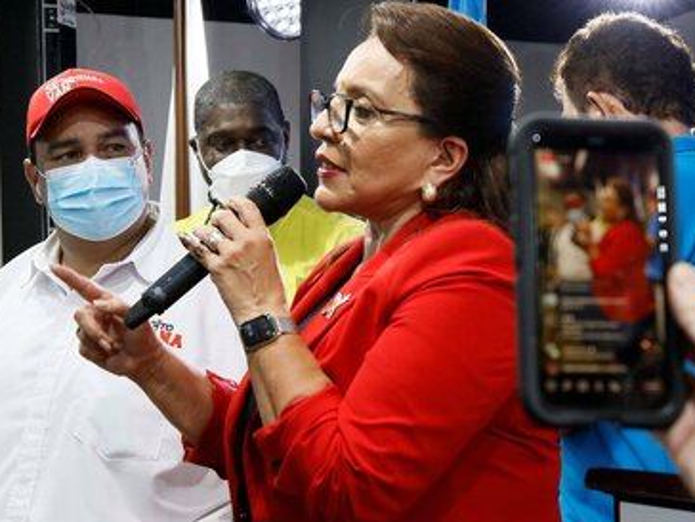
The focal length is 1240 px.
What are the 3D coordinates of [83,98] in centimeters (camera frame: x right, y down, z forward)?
(-50, -31, 236)

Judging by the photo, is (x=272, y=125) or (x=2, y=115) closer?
(x=272, y=125)

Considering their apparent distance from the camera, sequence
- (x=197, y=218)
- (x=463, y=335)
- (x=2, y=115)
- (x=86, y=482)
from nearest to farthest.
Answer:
(x=463, y=335) → (x=86, y=482) → (x=197, y=218) → (x=2, y=115)

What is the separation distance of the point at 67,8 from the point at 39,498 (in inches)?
174

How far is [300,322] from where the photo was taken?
1.68m

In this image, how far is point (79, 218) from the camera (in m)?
2.28

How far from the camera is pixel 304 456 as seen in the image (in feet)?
4.45

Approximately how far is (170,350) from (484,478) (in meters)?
0.68

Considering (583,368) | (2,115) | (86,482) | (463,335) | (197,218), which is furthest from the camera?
(2,115)

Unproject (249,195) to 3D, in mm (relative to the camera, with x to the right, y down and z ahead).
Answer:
(-135, -89, 1697)

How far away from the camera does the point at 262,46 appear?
7930mm

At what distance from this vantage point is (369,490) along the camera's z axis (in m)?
1.34

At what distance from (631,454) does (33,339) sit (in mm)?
1065

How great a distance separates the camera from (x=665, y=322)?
746 millimetres

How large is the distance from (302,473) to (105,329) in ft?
1.77

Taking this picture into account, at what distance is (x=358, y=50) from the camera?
5.37ft

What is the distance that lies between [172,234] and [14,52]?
4969 mm

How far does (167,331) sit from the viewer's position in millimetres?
2101

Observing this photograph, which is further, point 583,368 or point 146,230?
point 146,230

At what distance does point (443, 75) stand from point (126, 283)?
0.88 metres

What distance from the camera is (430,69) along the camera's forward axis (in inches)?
62.5

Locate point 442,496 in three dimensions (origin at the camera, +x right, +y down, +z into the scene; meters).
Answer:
(0.11, 0.27, 1.43)
